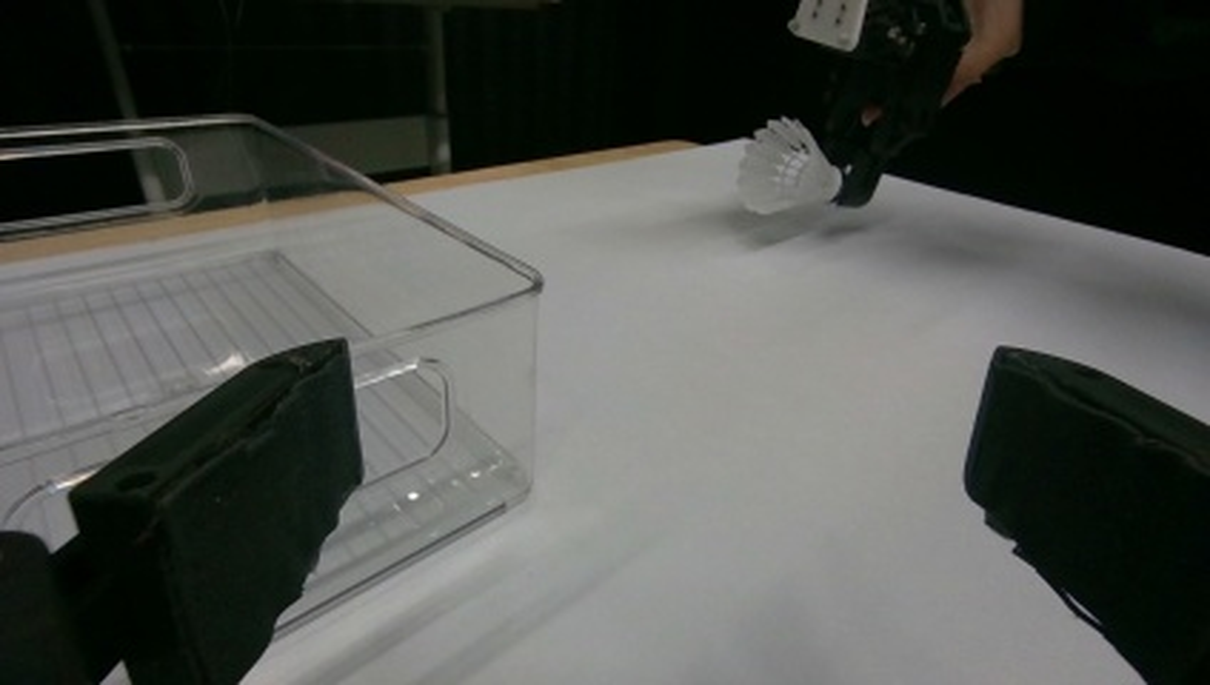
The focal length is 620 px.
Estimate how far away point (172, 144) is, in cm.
30.8
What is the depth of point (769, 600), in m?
0.180
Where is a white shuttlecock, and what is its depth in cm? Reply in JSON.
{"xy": [789, 172], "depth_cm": 41.4}
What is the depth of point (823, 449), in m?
0.243
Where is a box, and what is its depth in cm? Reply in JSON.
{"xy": [215, 252], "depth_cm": 35.2}
